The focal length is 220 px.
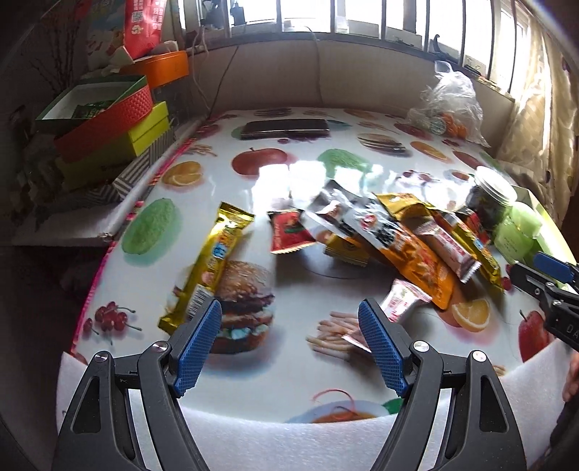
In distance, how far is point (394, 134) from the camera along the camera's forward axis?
389 millimetres

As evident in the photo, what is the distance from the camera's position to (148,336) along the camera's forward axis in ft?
0.48

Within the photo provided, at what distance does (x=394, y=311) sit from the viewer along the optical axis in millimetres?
138

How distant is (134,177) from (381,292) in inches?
15.59

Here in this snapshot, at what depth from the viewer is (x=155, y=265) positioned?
192 mm

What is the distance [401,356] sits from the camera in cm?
6.6

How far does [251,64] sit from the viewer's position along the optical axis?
0.43 metres

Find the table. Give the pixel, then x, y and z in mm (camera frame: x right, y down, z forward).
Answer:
[290, 377], at (2, 90, 131)

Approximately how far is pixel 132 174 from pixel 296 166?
275 millimetres

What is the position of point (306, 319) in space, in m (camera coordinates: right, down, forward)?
(0.014, 0.056, 0.158)

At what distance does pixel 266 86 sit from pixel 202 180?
391 millimetres

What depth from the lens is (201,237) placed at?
21.3 cm

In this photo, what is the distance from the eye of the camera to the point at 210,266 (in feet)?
0.54

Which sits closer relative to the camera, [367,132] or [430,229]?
[430,229]

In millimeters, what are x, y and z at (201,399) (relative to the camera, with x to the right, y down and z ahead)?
(-60, 108, 118)

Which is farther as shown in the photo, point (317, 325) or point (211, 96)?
point (211, 96)

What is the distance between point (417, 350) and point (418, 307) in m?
0.11

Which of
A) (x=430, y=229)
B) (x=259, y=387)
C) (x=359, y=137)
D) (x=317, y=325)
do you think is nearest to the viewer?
(x=259, y=387)
